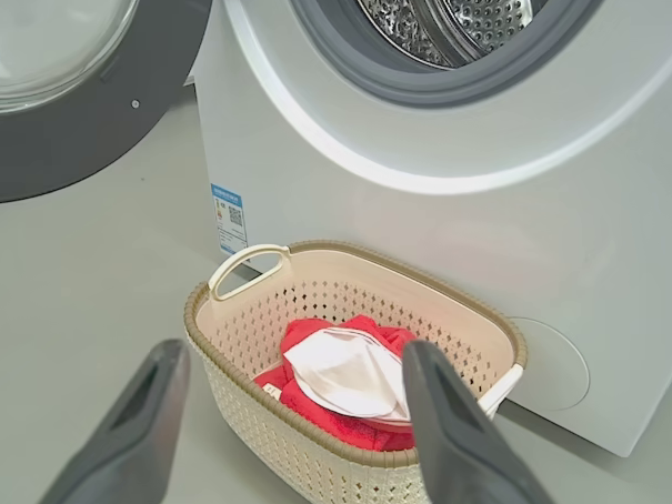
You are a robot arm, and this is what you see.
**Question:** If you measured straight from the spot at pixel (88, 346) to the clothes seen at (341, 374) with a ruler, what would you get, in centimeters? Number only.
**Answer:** 37

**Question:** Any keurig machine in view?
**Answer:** Nope

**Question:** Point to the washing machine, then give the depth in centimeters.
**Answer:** (563, 242), 47 cm

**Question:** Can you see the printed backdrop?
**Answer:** Nope

